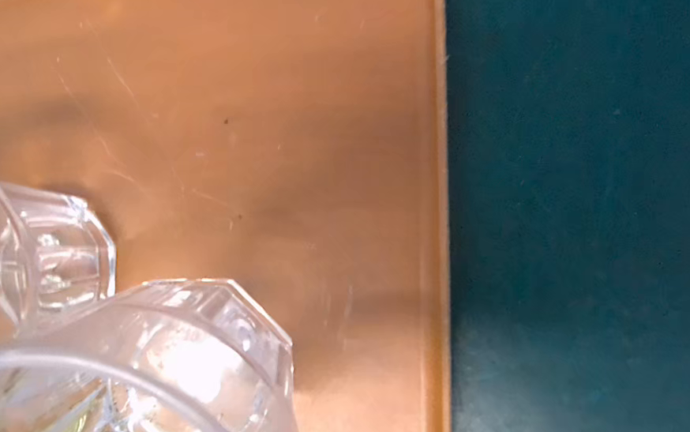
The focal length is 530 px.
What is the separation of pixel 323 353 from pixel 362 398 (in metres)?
0.021

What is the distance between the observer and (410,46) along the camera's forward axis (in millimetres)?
198

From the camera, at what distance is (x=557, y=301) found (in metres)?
0.189

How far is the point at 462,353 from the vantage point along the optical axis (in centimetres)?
19.5

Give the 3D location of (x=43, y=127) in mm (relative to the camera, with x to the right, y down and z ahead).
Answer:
(-139, -38, 232)

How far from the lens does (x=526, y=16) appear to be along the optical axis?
0.194 m

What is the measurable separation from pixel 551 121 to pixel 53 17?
0.695ft

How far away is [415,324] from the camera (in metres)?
0.195

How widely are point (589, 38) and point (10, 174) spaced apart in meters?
0.244

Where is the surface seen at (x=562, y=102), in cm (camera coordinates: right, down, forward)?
(7.1, -3.5, 19.1)

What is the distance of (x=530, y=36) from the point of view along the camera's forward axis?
19.3 cm

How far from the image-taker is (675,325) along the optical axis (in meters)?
0.182

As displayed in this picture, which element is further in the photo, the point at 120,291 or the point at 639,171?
the point at 120,291

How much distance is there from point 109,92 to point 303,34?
3.52 inches

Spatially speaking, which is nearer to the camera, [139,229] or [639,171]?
[639,171]

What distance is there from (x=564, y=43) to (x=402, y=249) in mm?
83

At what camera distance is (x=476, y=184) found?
195 mm

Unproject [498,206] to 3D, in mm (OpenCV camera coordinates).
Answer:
(52, -3, 194)

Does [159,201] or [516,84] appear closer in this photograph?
[516,84]

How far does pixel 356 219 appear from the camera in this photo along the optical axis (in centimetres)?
20.1

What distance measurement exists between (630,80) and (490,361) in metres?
0.097
